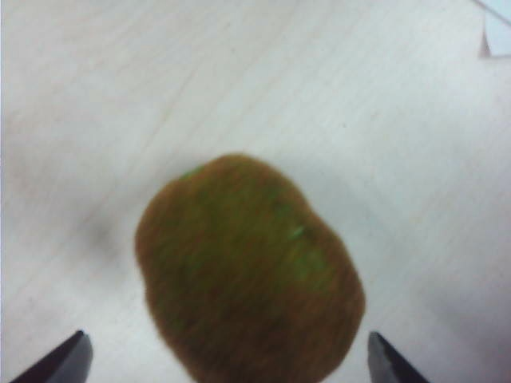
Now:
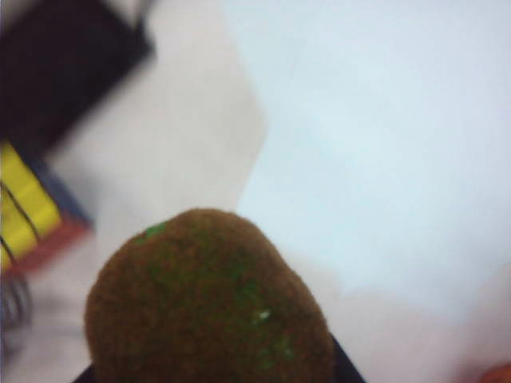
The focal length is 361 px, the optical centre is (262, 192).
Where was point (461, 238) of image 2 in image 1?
out of view
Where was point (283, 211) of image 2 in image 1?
out of view
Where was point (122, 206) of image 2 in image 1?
out of view
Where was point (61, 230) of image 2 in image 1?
out of view
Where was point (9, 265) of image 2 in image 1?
out of view
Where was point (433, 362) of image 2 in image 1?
out of view
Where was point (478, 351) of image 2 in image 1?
out of view
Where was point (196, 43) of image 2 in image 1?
out of view
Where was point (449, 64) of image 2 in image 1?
out of view
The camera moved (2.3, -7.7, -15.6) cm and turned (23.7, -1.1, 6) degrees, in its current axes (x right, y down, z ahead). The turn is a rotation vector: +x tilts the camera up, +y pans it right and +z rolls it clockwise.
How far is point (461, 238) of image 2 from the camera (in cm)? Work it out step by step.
In image 1: out of view, so can't triangulate
Depth by eye ≈ 31.7 cm
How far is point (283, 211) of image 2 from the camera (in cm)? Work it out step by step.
In image 1: out of view, so can't triangulate
Depth by eye ≈ 30.6 cm
